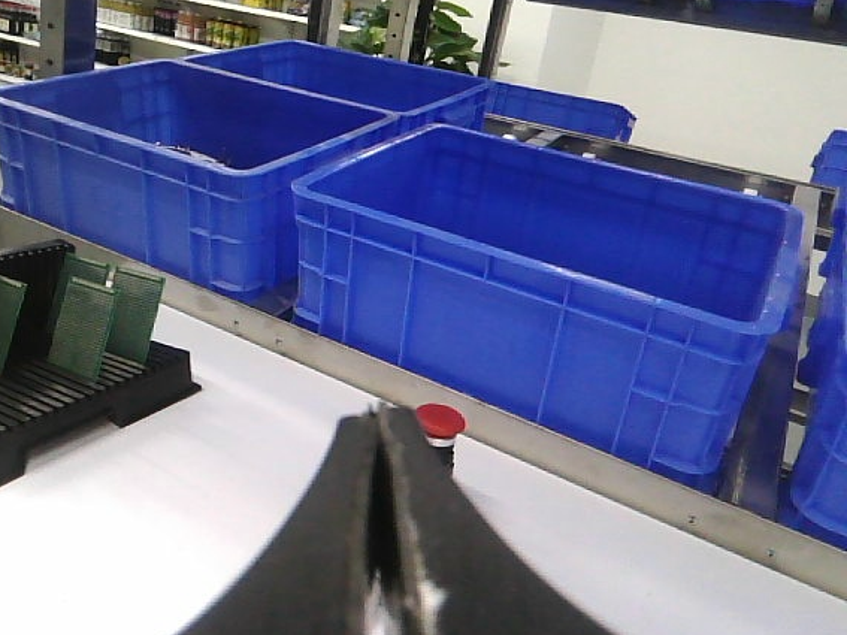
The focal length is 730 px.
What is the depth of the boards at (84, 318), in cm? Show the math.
True size: about 7.4 cm
Edge pixels: (71, 371), (93, 283)
Size in the image = sqrt((93 - 71)^2 + (371 - 283)^2) = 91 px
Distance = focal length * true size / size in the image = 730 * 7.4 / 91 = 59.4 cm
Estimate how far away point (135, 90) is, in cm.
109.5
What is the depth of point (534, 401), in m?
0.64
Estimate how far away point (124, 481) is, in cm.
53.8
